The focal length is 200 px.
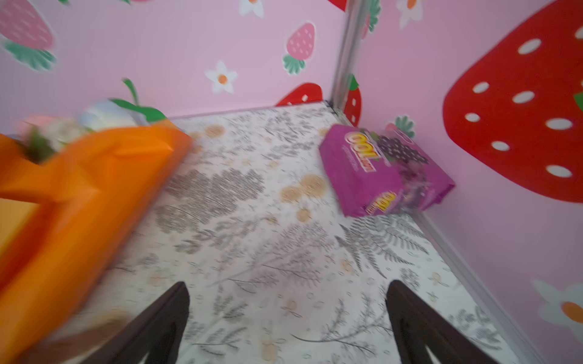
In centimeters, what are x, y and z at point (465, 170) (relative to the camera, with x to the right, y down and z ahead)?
(24.1, -0.9, 27.7)

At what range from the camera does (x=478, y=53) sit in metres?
0.240

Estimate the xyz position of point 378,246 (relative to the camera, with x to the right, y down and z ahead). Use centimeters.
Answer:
(11.8, 8.5, 26.6)

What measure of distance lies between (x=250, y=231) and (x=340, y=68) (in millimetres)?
405

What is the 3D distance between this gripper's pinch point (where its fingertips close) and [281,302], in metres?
0.146

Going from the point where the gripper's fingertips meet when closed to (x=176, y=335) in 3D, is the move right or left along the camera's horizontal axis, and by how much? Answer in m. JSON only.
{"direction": "left", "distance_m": 0.045}

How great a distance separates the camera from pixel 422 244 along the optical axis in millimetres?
272

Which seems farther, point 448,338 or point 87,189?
point 87,189

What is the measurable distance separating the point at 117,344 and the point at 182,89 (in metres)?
0.453

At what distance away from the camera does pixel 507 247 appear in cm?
24.7

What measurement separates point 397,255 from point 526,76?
220 millimetres

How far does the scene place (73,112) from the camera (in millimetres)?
393

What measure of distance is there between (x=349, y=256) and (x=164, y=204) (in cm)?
25.9

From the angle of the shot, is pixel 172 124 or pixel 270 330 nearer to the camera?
pixel 270 330

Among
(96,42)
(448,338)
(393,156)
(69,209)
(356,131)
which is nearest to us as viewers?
(448,338)

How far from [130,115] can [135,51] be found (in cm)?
18.0

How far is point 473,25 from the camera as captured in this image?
240 millimetres

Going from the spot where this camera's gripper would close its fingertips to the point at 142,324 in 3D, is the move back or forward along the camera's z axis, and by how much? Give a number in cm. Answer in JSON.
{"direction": "back", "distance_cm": 2.6}

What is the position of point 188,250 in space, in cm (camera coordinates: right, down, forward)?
(-12.1, 8.4, 24.9)

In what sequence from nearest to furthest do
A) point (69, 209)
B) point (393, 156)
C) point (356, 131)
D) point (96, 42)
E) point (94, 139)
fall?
1. point (69, 209)
2. point (94, 139)
3. point (393, 156)
4. point (356, 131)
5. point (96, 42)

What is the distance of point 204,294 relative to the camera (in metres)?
0.220

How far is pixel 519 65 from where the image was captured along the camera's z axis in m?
0.209

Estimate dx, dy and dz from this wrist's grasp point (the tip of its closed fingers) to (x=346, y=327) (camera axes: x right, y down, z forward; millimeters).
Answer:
(60, 93, 113)

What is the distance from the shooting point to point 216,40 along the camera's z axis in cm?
38.7

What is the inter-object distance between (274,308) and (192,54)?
424 mm

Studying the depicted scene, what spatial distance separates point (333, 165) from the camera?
1.023ft

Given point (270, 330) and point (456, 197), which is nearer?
point (270, 330)
